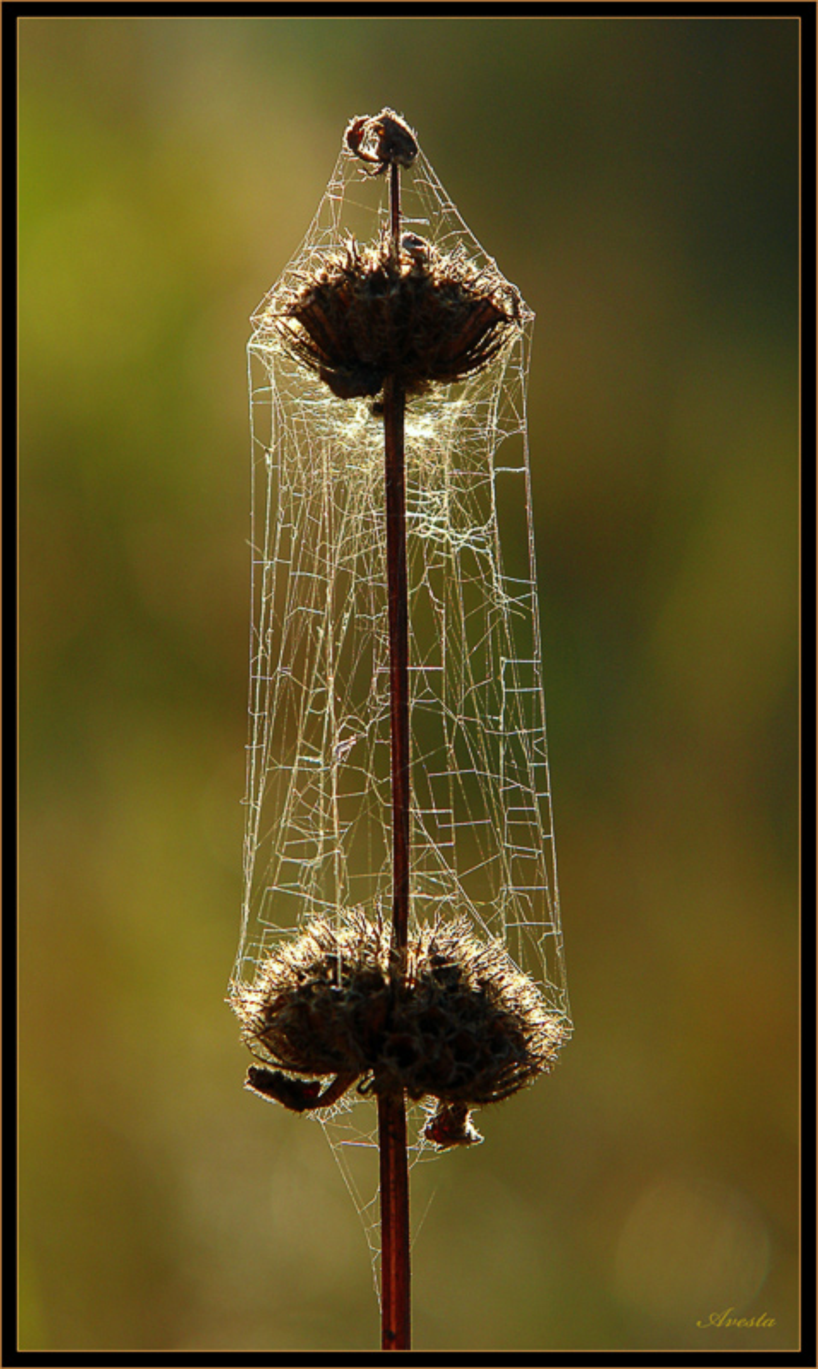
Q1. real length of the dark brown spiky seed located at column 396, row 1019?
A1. about 39 mm

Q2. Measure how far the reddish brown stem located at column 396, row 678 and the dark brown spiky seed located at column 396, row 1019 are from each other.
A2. about 41 mm

